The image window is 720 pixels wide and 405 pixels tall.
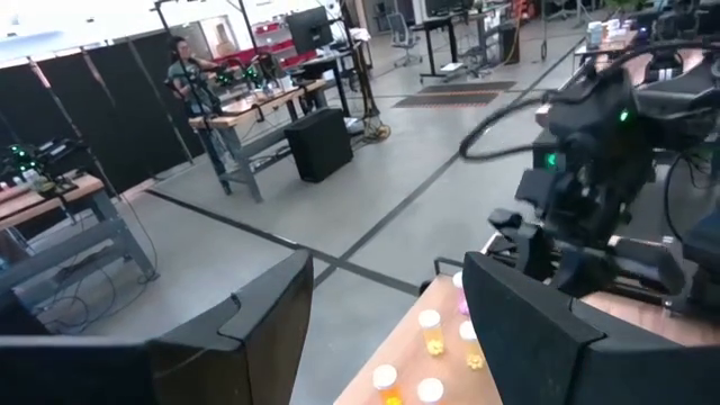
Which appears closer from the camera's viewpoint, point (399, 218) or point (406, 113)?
point (399, 218)

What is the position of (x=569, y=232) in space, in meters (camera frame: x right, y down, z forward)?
(0.200, 0.026, 0.350)

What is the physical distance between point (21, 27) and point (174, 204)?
242.8cm

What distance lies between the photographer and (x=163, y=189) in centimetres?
459.4

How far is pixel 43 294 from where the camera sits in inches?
94.85

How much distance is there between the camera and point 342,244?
2628 mm

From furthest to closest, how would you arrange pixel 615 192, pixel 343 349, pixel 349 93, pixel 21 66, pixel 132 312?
pixel 349 93
pixel 21 66
pixel 132 312
pixel 343 349
pixel 615 192

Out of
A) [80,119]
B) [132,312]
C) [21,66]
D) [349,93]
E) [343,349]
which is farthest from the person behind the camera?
[349,93]

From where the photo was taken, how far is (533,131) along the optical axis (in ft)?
11.457

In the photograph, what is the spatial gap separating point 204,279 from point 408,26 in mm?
5038

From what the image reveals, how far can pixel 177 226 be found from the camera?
3521 mm

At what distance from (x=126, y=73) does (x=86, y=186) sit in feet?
9.210

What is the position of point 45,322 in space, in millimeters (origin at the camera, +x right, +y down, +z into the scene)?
(-2219, 817, 2526)

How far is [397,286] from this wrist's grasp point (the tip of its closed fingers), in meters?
2.056

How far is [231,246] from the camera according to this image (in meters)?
2.959

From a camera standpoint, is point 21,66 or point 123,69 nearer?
point 21,66

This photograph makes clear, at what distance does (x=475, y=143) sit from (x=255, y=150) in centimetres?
215.1

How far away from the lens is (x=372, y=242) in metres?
2.565

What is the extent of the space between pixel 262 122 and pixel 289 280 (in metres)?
3.792

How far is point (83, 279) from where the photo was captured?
2.937m

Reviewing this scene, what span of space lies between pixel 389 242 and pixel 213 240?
159.1 centimetres

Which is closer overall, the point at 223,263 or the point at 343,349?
the point at 343,349

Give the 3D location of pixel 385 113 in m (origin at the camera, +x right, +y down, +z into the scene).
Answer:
(0.328, -1.320, 5.197)

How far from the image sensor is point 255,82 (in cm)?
370.5

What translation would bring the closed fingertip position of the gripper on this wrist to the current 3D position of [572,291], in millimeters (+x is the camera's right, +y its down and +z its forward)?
(193, 64, 240)

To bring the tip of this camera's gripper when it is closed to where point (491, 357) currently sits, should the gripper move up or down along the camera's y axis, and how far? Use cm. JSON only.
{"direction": "down", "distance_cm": 1.8}

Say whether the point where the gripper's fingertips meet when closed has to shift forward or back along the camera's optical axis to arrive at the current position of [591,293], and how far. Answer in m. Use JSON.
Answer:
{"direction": "forward", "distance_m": 0.243}
